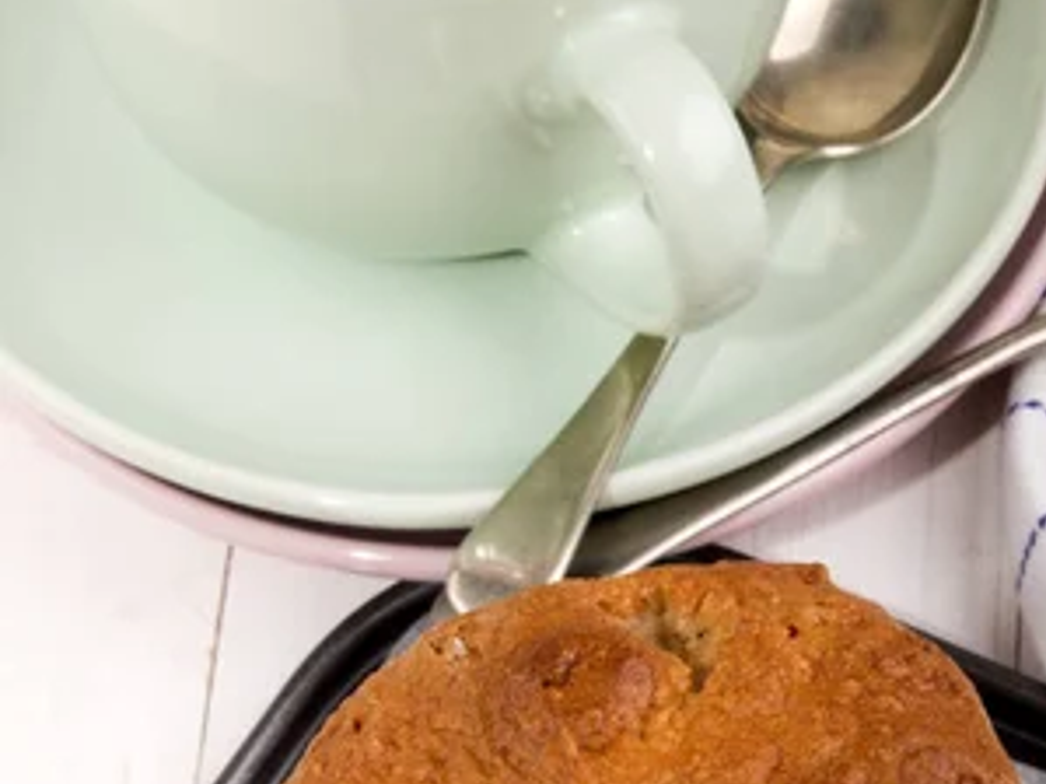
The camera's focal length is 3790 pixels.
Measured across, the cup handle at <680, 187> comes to 0.026 meters.
